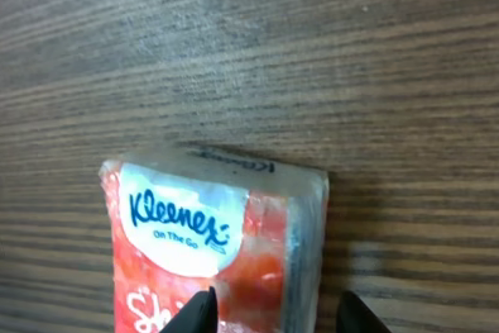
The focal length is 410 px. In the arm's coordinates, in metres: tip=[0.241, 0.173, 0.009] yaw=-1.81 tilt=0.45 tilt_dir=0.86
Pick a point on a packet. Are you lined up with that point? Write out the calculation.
Packet: pixel (217, 212)
Where the gripper would land: (275, 310)
Offset right in the image ≈ -0.013 m
Offset up in the image ≈ 0.024 m
Image right, in the arm's axes = (cos(yaw), sin(yaw)) = (cos(-1.81), sin(-1.81)) = (-0.237, -0.972)
Image up, in the arm's axes = (-sin(yaw), cos(yaw)) = (0.972, -0.237)
Move = offset right * image right + offset up * image up = -0.013 * (-0.237, -0.972) + 0.024 * (0.972, -0.237) = (0.026, 0.007) m
Target = tip + move = (0.241, 0.173) + (0.026, 0.007) = (0.267, 0.180) m
Length of the move = sqrt(0.026^2 + 0.007^2) = 0.027 m
Lined up (within 0.02 m)? 0.027 >= 0.02, so no
